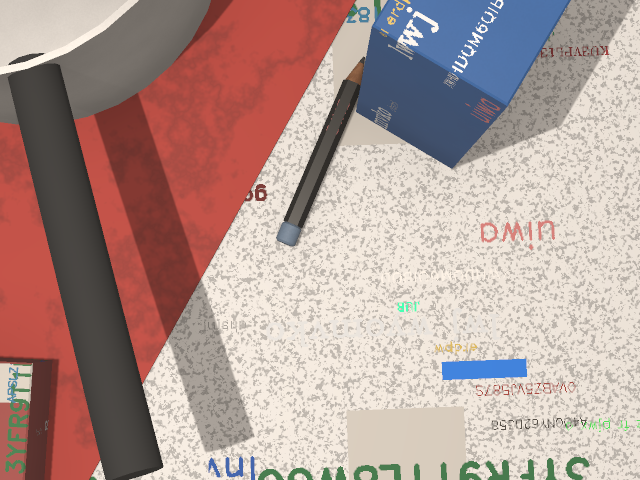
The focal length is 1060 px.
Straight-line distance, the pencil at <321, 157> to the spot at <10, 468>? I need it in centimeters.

20.9 cm.

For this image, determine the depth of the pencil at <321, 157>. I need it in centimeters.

53.0 cm.

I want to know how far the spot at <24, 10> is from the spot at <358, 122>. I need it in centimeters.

17.9 cm.

